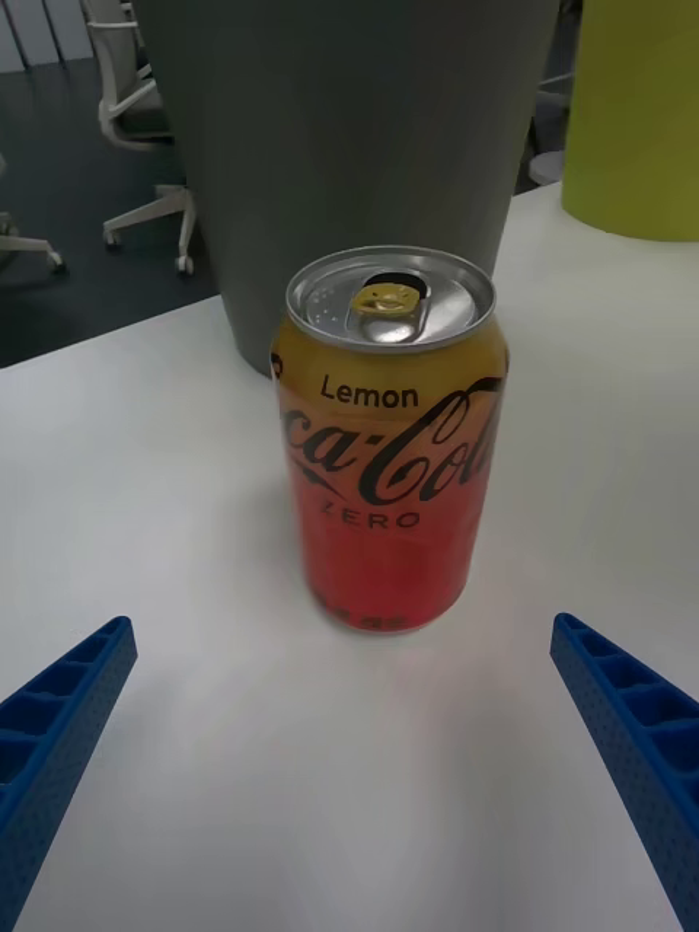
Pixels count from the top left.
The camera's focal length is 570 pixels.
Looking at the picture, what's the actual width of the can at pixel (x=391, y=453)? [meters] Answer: Looks like 0.06 m.
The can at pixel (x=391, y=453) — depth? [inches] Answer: Roughly 6 in.
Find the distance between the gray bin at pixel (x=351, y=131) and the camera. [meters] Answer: 0.22 m from the camera.
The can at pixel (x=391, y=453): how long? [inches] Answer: Maybe 5 in.
